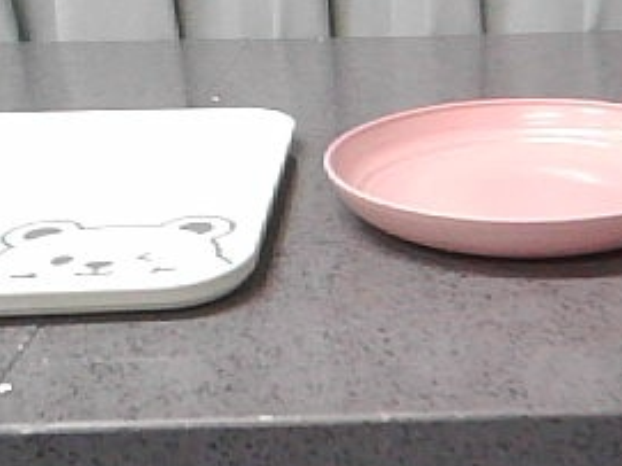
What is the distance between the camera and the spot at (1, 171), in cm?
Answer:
64.3 cm.
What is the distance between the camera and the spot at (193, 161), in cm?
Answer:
63.9 cm.
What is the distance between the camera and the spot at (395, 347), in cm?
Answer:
42.4 cm.
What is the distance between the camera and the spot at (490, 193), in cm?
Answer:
55.8 cm.
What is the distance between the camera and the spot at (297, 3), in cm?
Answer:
97.8 cm.
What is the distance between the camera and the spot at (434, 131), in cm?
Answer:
62.2 cm.
